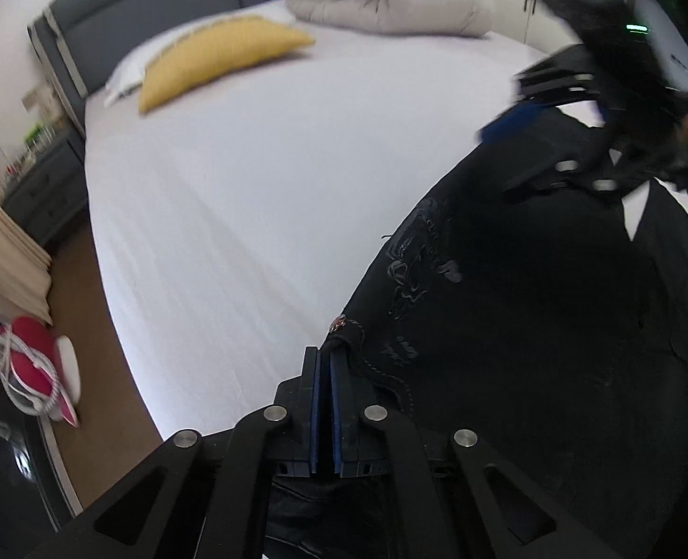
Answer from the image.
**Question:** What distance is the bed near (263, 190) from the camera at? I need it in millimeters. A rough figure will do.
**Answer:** About 299 mm.

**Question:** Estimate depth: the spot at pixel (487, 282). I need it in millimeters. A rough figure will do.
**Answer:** About 224 mm.

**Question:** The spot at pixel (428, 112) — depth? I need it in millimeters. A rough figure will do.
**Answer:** About 389 mm.

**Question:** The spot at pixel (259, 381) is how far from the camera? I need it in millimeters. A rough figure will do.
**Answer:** About 198 mm.

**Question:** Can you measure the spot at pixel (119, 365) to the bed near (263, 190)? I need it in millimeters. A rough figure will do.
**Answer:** About 877 mm.

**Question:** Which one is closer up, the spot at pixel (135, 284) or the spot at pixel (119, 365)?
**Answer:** The spot at pixel (135, 284).

